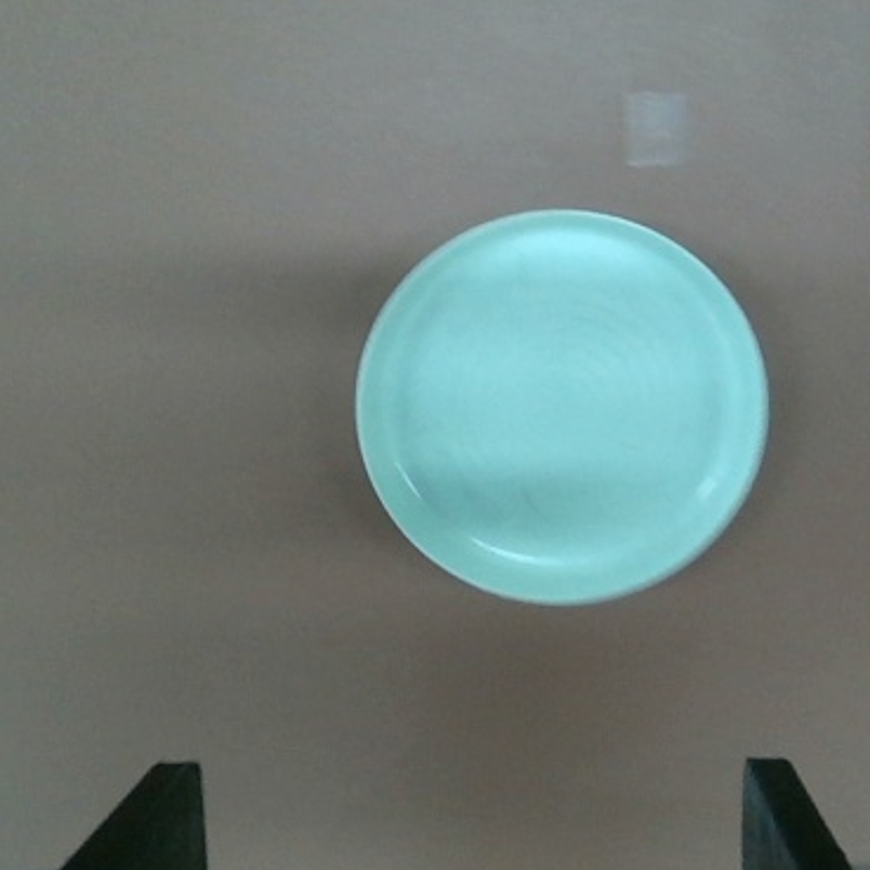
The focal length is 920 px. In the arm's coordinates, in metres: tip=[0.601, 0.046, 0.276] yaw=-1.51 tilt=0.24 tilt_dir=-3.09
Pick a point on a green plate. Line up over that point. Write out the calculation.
Green plate: at (562, 390)
Going straight down, the gripper lands at: (508, 376)
Offset right in the picture ≈ 0.025 m
Offset up in the picture ≈ -0.008 m
Picture right, in the arm's axes = (cos(yaw), sin(yaw)) = (cos(-1.51), sin(-1.51)) = (0.061, -0.998)
Picture up, in the arm's axes = (-sin(yaw), cos(yaw)) = (0.998, 0.061)
Move = offset right × picture right + offset up × picture up = 0.025 × (0.061, -0.998) + (-0.008) × (0.998, 0.061) = (-0.006, -0.025) m
New position = tip + move = (0.601, 0.046) + (-0.006, -0.025) = (0.595, 0.021) m
Distance to move = √((-0.006)² + (-0.025)²) = 0.026 m
Lined up before the move (within 0.02 m)? 0.026 ≥ 0.02, so no
